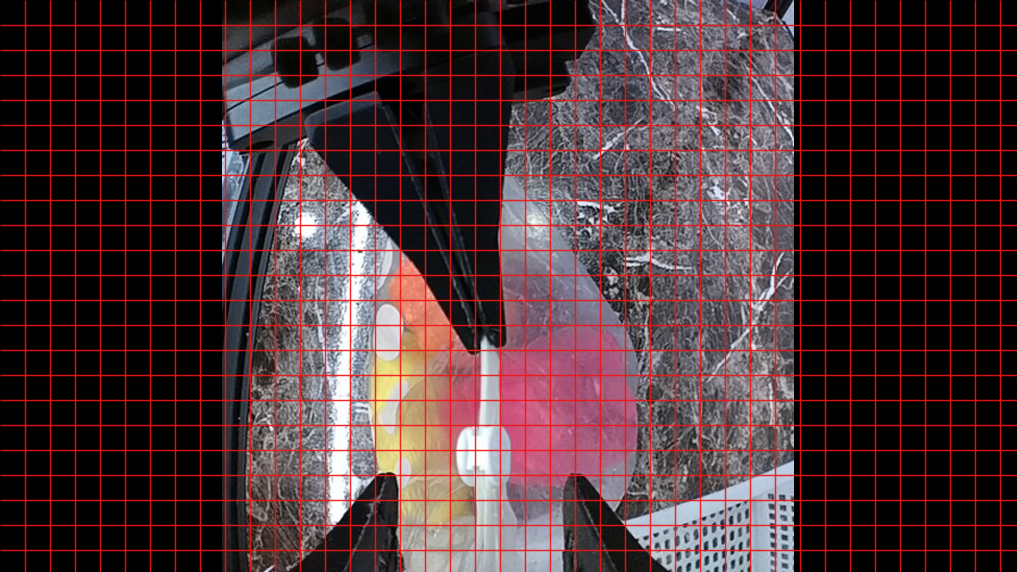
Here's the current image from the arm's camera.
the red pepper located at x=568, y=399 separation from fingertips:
7 cm.
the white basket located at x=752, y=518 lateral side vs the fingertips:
Right.
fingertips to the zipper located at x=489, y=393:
0 cm right; 2 cm up; 2 cm forward.
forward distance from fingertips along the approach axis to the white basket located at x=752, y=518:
10 cm.
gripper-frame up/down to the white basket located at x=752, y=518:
23 cm down.
